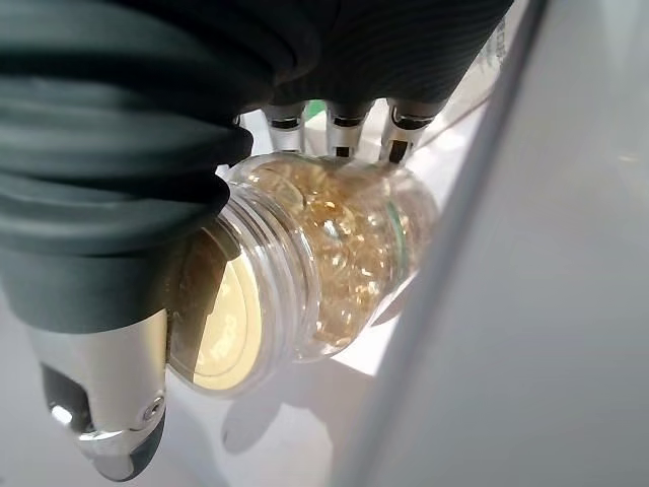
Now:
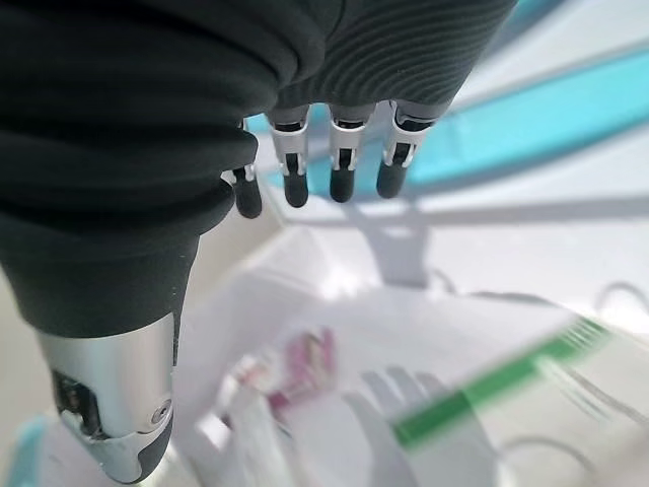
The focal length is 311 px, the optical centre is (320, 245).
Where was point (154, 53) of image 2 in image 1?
on the gripper
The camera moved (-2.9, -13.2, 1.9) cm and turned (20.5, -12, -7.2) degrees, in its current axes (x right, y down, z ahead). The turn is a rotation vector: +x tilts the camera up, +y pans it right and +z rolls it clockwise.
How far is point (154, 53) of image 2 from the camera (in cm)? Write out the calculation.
In image 1: it moves with the camera, so can't triangulate
Depth ≈ 4.7 cm
